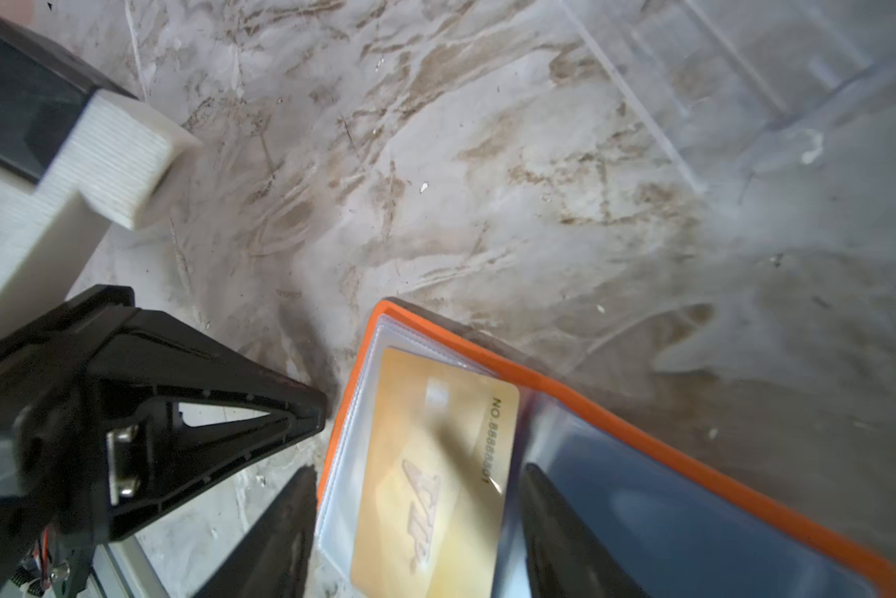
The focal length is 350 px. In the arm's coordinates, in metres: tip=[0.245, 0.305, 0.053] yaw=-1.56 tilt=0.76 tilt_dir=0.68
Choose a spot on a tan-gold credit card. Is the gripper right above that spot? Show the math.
Tan-gold credit card: pixel (443, 410)
Where the gripper would land: (448, 458)
Error right in the image ≈ -0.002 m
Error up in the image ≈ 0.014 m
Image right, in the arm's axes = (cos(yaw), sin(yaw)) = (cos(-1.56), sin(-1.56)) = (0.011, -1.000)
Image up, in the arm's axes = (-sin(yaw), cos(yaw)) = (1.000, 0.011)
Move = error right × image right + error up × image up = -0.002 × (0.011, -1.000) + 0.014 × (1.000, 0.011) = (0.014, 0.002) m
Goal = tip + move = (0.245, 0.305) + (0.014, 0.002) = (0.259, 0.307) m
Distance to move = √(0.014² + 0.002²) = 0.014 m
Lined up (within 0.02 m)? 0.014 < 0.02, so yes
